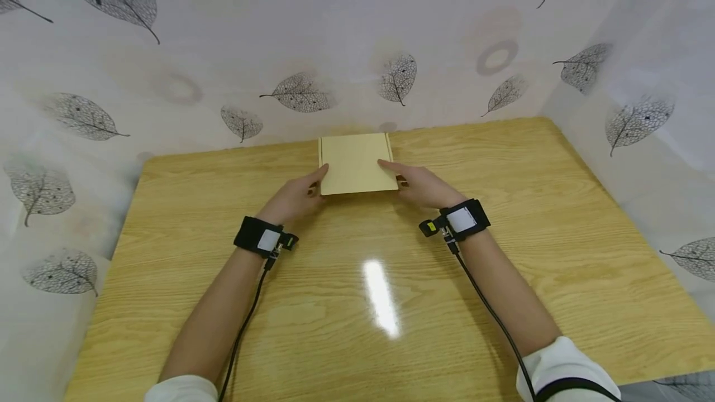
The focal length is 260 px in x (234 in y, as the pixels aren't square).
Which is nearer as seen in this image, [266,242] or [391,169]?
[266,242]

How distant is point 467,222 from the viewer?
381mm

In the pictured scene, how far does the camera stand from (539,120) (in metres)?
0.638

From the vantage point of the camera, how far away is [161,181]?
22.48 inches

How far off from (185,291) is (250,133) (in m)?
0.369

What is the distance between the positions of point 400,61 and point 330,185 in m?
0.274

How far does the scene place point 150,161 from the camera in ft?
2.000

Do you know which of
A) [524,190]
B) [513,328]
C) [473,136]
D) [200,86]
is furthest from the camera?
[473,136]

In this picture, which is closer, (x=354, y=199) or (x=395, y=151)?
(x=354, y=199)

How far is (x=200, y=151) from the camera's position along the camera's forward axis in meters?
0.627

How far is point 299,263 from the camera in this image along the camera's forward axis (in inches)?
19.06

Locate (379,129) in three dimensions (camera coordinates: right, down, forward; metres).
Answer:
(0.051, -0.189, 0.629)

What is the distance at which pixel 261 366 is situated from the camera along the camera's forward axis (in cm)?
39.8

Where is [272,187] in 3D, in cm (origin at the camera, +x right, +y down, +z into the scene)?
(-18.8, -3.2, 58.1)

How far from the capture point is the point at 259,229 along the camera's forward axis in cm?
38.4

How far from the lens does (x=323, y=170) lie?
0.498 metres

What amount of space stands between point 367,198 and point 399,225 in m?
0.090

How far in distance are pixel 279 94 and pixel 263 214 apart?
25.9cm

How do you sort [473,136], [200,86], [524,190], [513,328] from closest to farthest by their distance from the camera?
[513,328]
[200,86]
[524,190]
[473,136]

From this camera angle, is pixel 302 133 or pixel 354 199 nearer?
pixel 354 199

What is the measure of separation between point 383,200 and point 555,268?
33.5 cm

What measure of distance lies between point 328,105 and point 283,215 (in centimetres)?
28.2

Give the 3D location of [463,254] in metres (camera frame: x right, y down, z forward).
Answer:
(0.162, 0.091, 0.405)
